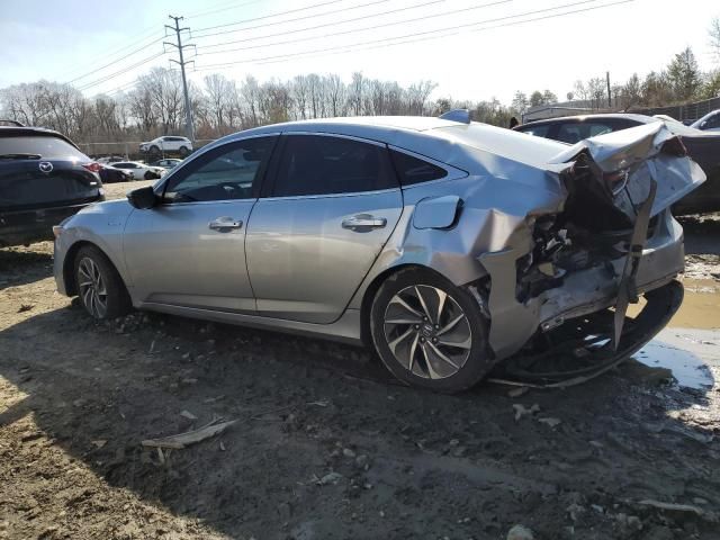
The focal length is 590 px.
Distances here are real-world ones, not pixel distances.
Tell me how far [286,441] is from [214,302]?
1519 mm

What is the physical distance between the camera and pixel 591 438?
2869mm

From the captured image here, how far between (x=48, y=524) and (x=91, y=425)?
855 mm

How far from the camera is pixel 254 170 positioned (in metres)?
4.04

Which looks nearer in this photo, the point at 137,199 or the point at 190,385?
the point at 190,385

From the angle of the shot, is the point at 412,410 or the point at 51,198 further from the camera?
the point at 51,198

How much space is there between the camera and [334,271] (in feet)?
11.5

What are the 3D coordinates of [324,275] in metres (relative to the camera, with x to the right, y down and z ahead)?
(-0.21, 0.03, 3.55)

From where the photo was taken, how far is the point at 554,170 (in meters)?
3.04

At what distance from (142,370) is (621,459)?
3.04 m

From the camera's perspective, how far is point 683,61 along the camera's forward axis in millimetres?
52562

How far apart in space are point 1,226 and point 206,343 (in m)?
4.03

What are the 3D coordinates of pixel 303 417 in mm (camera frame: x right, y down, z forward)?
(-313, 816, 3264)

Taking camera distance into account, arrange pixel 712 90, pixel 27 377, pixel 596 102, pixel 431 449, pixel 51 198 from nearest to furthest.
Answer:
pixel 431 449 → pixel 27 377 → pixel 51 198 → pixel 712 90 → pixel 596 102

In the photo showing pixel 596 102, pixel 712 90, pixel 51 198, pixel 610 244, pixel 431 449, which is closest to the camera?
pixel 431 449

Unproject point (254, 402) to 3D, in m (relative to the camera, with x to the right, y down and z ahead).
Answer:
(-0.62, 0.78, 3.50)

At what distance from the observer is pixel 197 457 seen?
2.94 metres

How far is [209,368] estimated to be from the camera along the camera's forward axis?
4.04m

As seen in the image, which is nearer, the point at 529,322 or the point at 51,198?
the point at 529,322

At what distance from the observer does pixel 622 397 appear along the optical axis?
3.27 meters

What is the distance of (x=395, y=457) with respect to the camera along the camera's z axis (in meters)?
2.82

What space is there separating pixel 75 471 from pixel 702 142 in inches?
288

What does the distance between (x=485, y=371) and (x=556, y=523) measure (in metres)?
0.99
